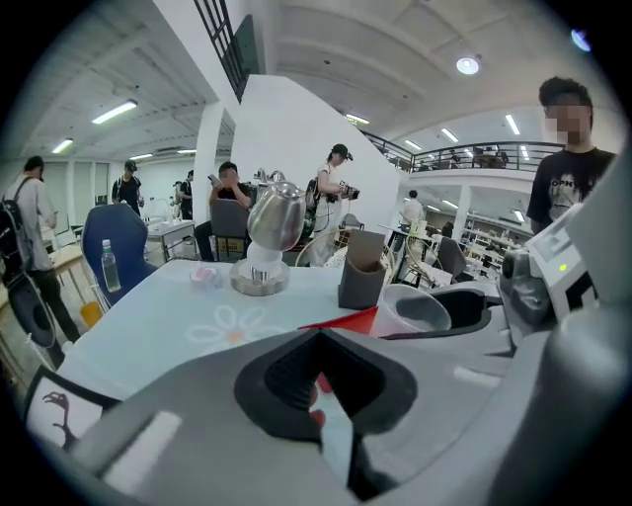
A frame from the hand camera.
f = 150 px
Query: what's the real distance the spot at (420, 283) to the spot at (201, 352)
Give it in meters. Reply in plain English.
Result: Roughly 2.470 m.
Query: distance camera the spot at (281, 235)
Give it in meters. Reply in plain English.
Result: It's roughly 0.141 m from the lens.
Query: What's the range from the camera to the spot at (392, 147) (meters)? Reply in plain English.
Result: 4.116 m.
Query: The spot at (318, 164) — depth (meters)? Reply in plain English.
Result: 2.723 m from the camera.
Query: In terms of depth, which comes first from the camera: the spot at (382, 354) or the spot at (209, 280)? Reply in plain English.
Result: The spot at (382, 354) is nearer the lens.
Query: Is the spot at (201, 352) more distant from the camera than 0.1 m? Return a boolean.
Result: true
Query: Quick check: how far is the spot at (392, 147) from the spot at (209, 280) (meters)? Reply in plain English.
Result: 5.999 m or so.
